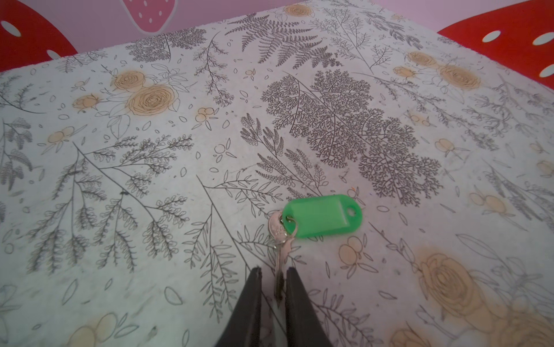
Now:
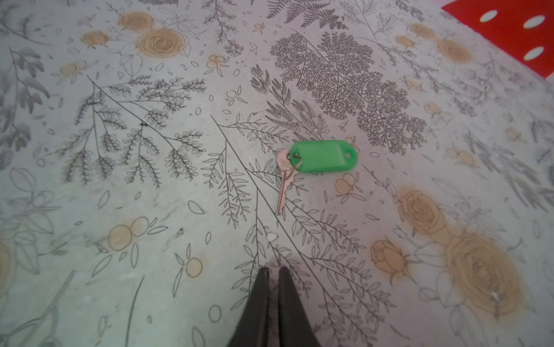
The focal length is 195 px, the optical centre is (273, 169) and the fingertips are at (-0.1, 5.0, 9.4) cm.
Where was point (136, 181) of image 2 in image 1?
[108, 265]
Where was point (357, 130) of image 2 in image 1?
[360, 179]
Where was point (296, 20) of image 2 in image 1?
[288, 61]
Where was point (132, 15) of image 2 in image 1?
[124, 75]
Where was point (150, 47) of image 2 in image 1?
[139, 105]
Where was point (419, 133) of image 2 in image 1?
[433, 176]
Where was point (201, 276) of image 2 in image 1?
out of view
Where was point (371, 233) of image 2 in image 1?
[388, 319]
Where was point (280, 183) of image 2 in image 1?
[273, 256]
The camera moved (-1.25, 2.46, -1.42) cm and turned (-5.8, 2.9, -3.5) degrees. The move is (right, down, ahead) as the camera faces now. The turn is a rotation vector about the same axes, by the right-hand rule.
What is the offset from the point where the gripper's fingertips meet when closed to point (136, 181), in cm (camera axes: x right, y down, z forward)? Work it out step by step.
Match in image 1: (108, 265)
Lens distortion: small, but non-square pixels can throw off triangulation
Depth by eye ~ 11.6 cm
Right of the camera = (x - centre x) * depth / focal length = (136 - 273) * 11.6 / 195 = -8.1 cm
Down from the camera = (y - centre y) * depth / focal length = (181 - 169) * 11.6 / 195 = 0.7 cm
Offset = (right, down, depth) - fingertips = (-8.1, 0.7, 11.6) - (-0.1, 5.0, 9.4) = (-8.0, -4.3, 2.2) cm
Would the fingertips close on that exact spot? no
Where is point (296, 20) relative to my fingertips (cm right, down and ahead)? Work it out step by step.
Match in image 1: (288, 61)
Lens distortion: small, but non-square pixels can throw off triangulation
Depth by eye ~ 21.2 cm
Right of the camera ~ 2.5 cm
Down from the camera ~ -15.2 cm
Offset = (right, down, depth) - fingertips = (2.5, -15.2, 21.2) - (-0.1, 5.0, 9.4) = (2.6, -20.2, 11.8) cm
Would the fingertips close on that exact spot? no
